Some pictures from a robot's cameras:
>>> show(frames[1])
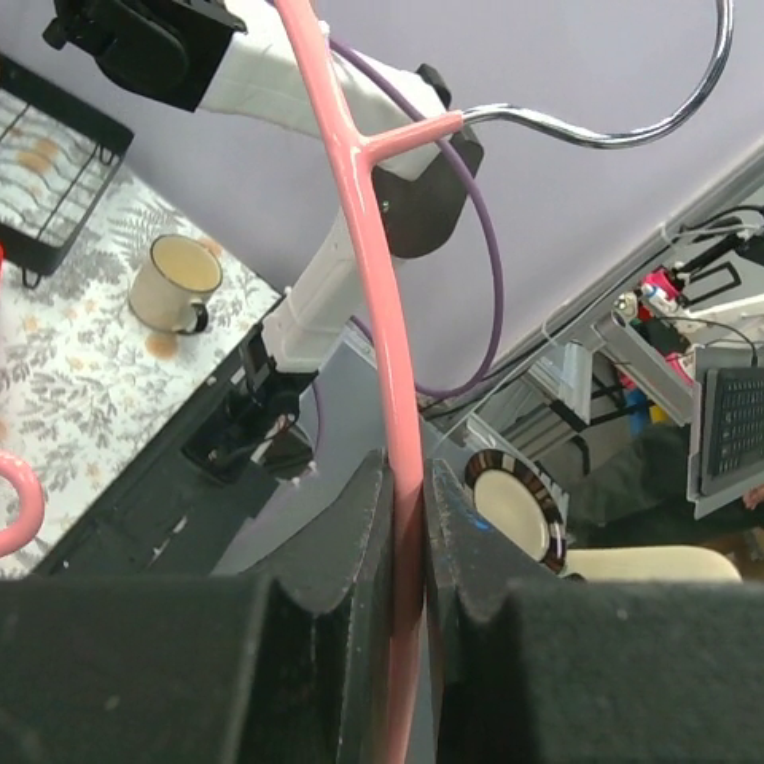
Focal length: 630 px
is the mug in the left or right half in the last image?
left

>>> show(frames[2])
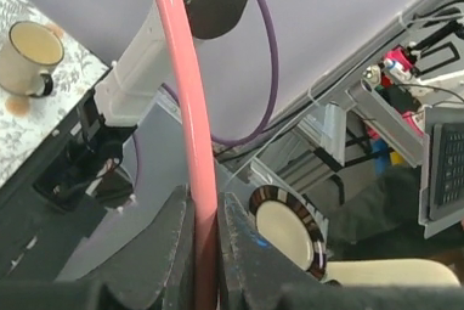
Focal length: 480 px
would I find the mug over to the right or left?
left

